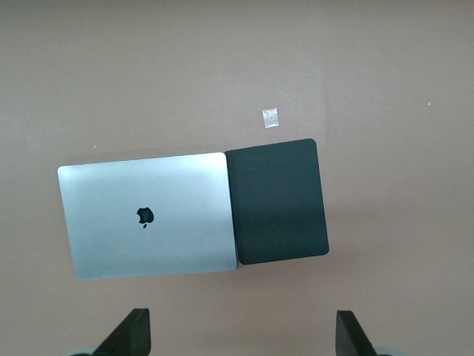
Question: Considering only the image, should the silver laptop at <145, 216> be slid left or right to align with the gripper?
Answer: Right.

Question: With the small pale scrap at <271, 118> as the goal, is the required motion of the silver laptop at <145, 216> to the left or to the right in the image?
Answer: Right.

Question: Up or down in the image: which way must the small pale scrap at <271, 118> move to reach the silver laptop at <145, 216>?
Answer: Down.

